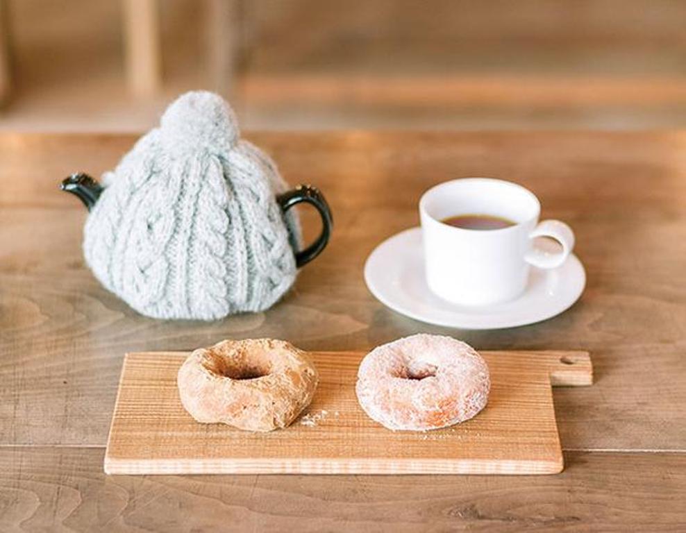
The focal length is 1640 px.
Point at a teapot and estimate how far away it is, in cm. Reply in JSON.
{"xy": [196, 218], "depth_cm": 115.3}
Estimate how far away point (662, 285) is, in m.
1.25
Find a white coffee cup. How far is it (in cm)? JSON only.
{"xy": [486, 248], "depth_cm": 118.5}
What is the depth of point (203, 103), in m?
1.16
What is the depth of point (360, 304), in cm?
122.4
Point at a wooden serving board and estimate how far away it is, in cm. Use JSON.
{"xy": [344, 427], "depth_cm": 106.2}
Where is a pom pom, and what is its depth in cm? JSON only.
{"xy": [200, 123], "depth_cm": 115.4}
